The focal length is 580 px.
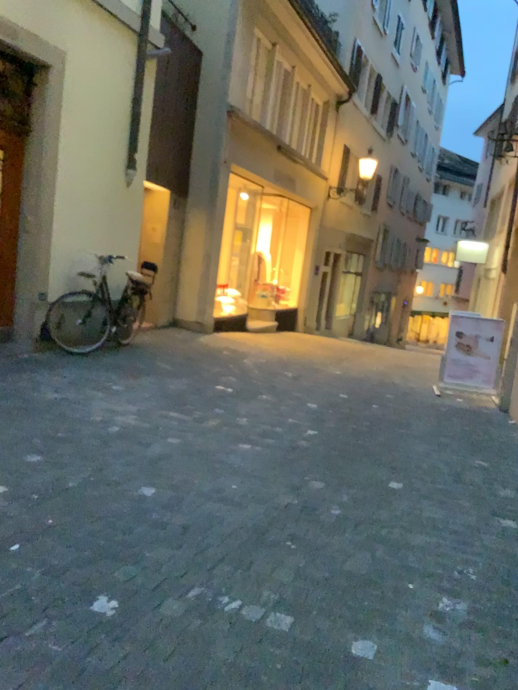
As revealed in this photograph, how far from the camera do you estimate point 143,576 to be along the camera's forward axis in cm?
231

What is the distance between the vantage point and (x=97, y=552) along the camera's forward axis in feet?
8.09

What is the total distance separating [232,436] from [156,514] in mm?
1424

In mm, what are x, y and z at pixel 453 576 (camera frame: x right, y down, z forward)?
(862, 1058, 2559)

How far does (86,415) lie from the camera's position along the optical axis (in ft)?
14.0

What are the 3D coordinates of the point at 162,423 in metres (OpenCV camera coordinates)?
(-0.72, 0.65, 4.36)

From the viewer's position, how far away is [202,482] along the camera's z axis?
334 centimetres

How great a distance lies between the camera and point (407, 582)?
2471 millimetres

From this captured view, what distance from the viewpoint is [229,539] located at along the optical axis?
2.69 metres

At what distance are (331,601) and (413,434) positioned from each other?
2.80 meters

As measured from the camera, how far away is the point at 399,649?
2031 millimetres

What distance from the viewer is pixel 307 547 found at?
2.69 m

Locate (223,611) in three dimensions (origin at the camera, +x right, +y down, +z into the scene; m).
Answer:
(-0.13, 1.01, 2.14)

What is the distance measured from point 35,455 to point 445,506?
242 centimetres

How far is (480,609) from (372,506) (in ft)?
3.14

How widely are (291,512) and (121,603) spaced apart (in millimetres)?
1151

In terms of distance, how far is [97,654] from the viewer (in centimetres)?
185
